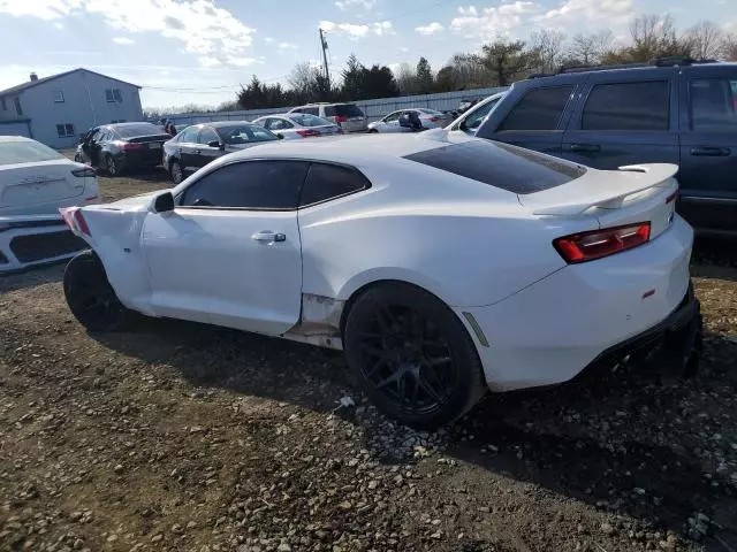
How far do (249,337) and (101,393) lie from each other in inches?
42.0

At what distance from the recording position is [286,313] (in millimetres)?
3447

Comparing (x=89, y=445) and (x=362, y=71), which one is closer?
(x=89, y=445)

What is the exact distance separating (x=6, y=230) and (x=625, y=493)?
6701mm

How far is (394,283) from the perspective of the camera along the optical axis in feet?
9.53

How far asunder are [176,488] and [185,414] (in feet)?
2.28

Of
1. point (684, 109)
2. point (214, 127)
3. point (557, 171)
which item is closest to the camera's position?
point (557, 171)

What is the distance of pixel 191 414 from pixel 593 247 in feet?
7.75

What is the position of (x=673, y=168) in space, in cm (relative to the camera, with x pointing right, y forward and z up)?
(177, 341, 63)

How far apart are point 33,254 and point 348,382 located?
199 inches

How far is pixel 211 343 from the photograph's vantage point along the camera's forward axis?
4.33 m

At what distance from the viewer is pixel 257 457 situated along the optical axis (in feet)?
9.62

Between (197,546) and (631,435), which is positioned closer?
(197,546)

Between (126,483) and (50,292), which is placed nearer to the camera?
(126,483)

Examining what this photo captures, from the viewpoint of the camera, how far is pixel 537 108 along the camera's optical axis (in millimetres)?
5906

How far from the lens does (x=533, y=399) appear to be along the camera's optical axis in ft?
10.6

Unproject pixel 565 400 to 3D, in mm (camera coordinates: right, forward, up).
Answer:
(1072, 3186, -678)

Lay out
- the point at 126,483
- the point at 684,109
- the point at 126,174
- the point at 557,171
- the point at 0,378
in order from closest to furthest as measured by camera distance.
1. the point at 126,483
2. the point at 557,171
3. the point at 0,378
4. the point at 684,109
5. the point at 126,174

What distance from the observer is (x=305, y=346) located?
4.13 metres

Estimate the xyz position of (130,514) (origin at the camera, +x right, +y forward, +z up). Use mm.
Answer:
(-1052, 2596, -1057)

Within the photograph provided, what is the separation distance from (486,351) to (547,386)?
1.11 ft

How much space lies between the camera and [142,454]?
9.97 ft

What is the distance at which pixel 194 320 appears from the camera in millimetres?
4023
